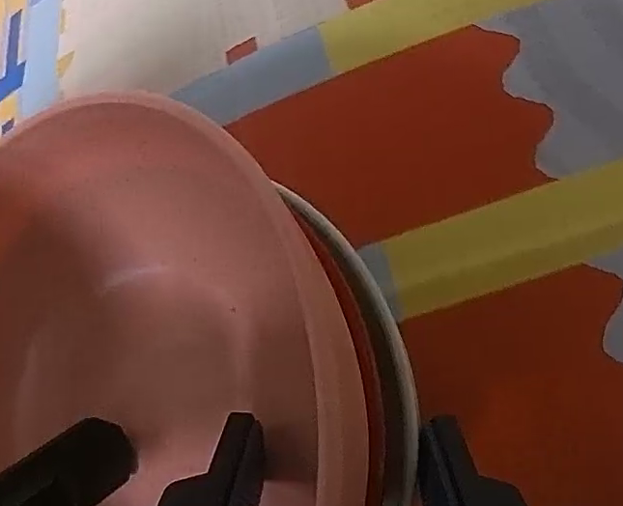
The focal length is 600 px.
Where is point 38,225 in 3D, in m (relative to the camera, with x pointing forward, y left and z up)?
(0.138, 0.069, 0.007)

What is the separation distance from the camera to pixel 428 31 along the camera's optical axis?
0.599 ft

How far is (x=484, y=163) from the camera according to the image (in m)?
0.166

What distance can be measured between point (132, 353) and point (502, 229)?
104 millimetres

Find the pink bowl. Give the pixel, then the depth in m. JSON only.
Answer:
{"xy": [99, 265], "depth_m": 0.144}

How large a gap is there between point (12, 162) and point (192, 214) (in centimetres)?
4.6

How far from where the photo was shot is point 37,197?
0.439 ft

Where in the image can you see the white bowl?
(390,341)

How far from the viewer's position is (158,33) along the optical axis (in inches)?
9.10

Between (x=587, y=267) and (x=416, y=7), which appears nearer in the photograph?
(x=587, y=267)

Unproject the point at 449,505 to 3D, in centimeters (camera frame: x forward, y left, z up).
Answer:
(8.6, -2.1, -4.0)

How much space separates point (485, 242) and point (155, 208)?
3.49 inches

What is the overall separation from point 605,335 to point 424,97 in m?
0.089

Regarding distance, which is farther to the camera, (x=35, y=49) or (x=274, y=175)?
(x=35, y=49)

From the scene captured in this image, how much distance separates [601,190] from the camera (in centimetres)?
15.1

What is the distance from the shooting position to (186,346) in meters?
0.138

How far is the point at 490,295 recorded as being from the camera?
0.514ft

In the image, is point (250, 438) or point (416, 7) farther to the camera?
point (416, 7)

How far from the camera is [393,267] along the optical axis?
169mm
